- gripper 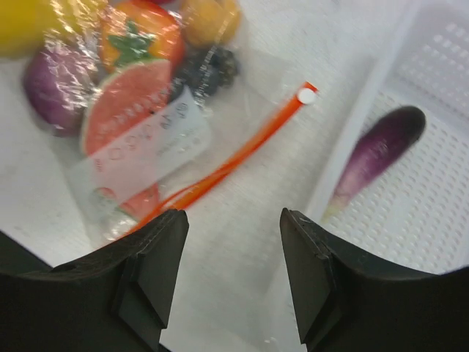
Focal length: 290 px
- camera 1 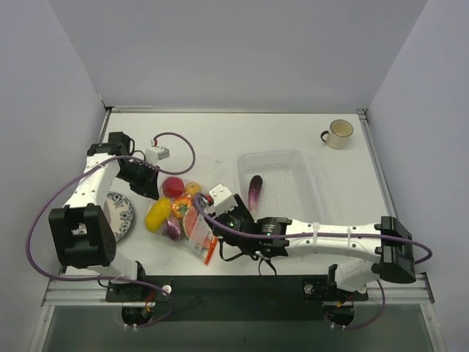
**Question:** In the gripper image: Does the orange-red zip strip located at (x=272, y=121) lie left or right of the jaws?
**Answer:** With the gripper as reference, the orange-red zip strip located at (x=272, y=121) sits to the right.

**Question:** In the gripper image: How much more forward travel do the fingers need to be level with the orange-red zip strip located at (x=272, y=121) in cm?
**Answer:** Only counting the approach direction, the orange-red zip strip located at (x=272, y=121) is forward of the fingertip plane by 17.3 cm.

